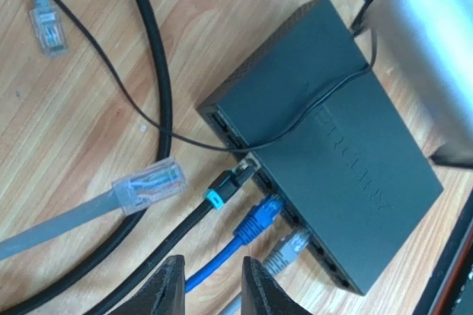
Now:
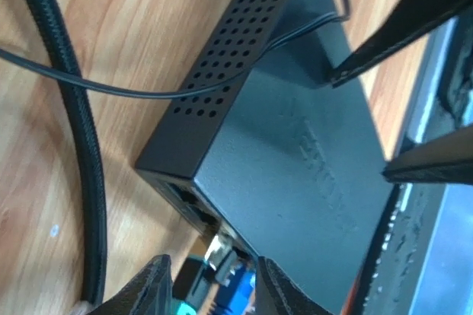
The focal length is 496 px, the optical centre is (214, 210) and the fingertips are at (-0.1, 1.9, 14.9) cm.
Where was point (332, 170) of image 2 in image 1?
[355, 148]
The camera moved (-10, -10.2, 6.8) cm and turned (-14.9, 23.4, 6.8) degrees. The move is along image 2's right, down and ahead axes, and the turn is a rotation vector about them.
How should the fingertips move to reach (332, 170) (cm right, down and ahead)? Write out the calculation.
Same point in image 1: (355, 148)
Lens distortion: small
With the camera's turn undone = (355, 148) rotated by (14.9, -23.4, -6.8) degrees = (134, 7)
Shift in x = 134 − 332 = -198 px
Pixels from centre = 134 − 214 = -80 px
Depth = (focal length × move right − pixels from centre × move ahead) ÷ shift = (496 × (-10) − (-80) × 6.8) ÷ (-198) = (-4960 − (-544)) ÷ (-198) = -4416 ÷ (-198) = 22.3 cm
Right of the camera = (x − centre x) × depth ÷ focal length = (332 − 214) × 22.3 ÷ 496 = 5.3 cm
Down from the camera = (y − centre y) × depth ÷ focal length = (170 − 210) × 22.3 ÷ 496 = -1.8 cm
From the fingertips = (right, down, depth) − fingertips = (5.3, -1.8, 22.3) − (-0.1, 1.9, 14.9) = (5.4, -3.7, 7.4) cm
Between the fingers? no
